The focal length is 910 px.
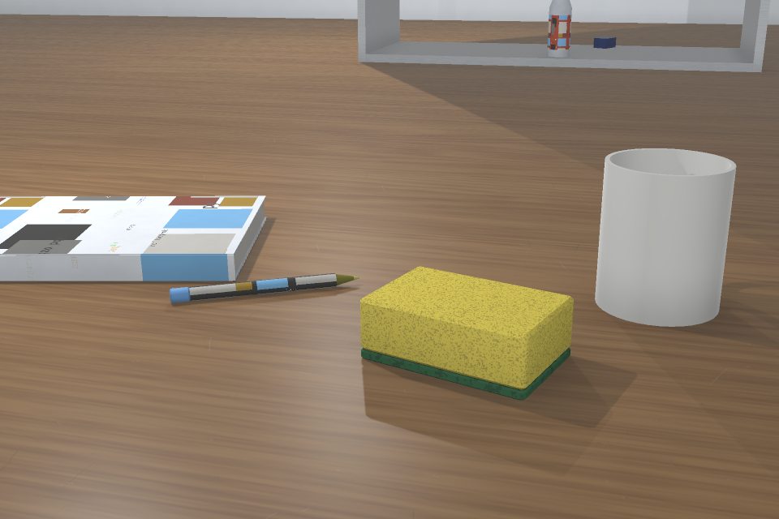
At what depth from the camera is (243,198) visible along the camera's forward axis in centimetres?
84.4

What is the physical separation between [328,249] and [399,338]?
0.240 meters

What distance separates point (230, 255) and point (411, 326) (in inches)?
8.24

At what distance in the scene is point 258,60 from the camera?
2.069 metres

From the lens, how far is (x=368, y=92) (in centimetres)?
159.6

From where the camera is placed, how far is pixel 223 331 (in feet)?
1.985

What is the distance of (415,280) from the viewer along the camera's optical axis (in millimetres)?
581

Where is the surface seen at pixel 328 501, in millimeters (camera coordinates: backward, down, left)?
(-418, 111, 28)

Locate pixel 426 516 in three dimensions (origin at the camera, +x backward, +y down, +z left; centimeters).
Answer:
(-40.6, 11.5, -1.6)

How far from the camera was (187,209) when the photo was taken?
808 millimetres

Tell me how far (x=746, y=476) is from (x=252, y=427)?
0.249 metres

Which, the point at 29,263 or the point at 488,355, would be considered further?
the point at 29,263

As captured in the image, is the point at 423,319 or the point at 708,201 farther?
the point at 708,201

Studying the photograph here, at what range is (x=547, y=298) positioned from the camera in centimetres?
54.8

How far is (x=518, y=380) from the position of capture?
506mm

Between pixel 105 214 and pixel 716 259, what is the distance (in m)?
0.504

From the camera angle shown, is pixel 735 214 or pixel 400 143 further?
pixel 400 143
